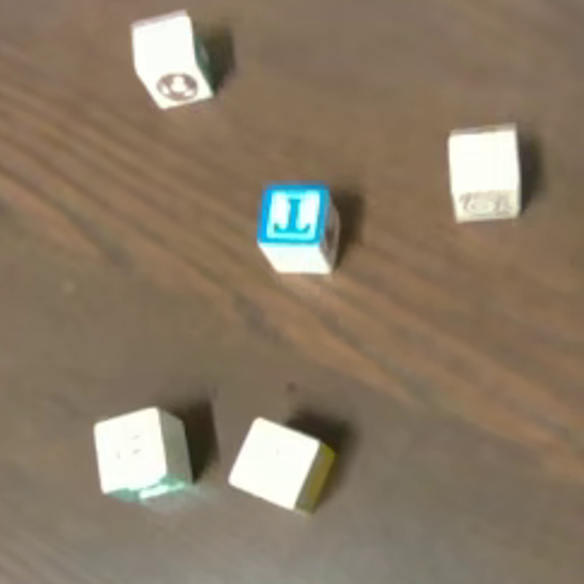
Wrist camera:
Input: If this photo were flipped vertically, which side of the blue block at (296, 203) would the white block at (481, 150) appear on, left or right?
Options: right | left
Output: right
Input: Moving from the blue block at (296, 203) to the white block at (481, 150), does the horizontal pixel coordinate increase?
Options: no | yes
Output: yes
